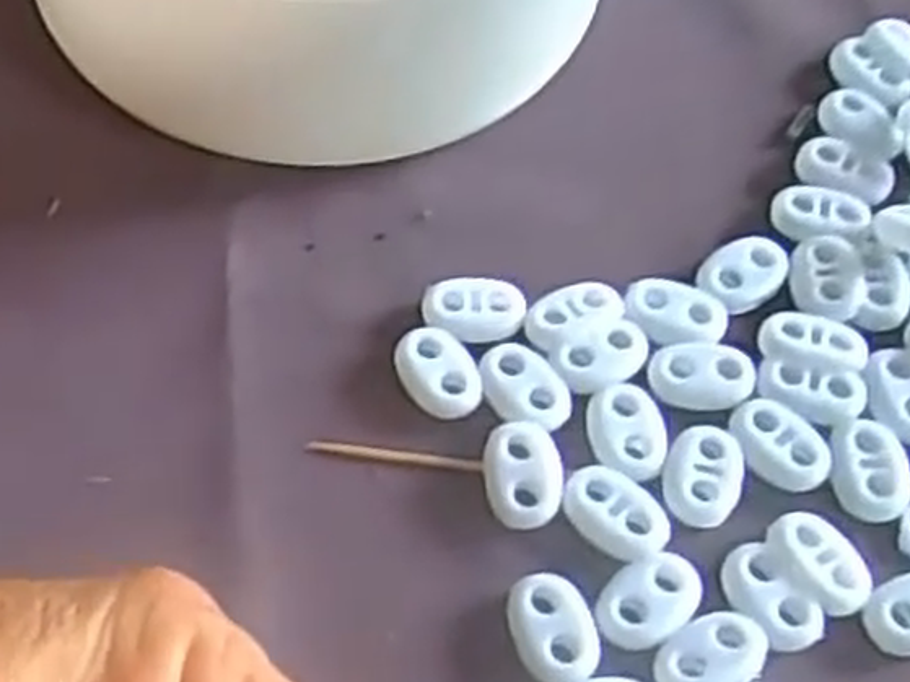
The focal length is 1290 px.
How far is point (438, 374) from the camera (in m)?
0.279
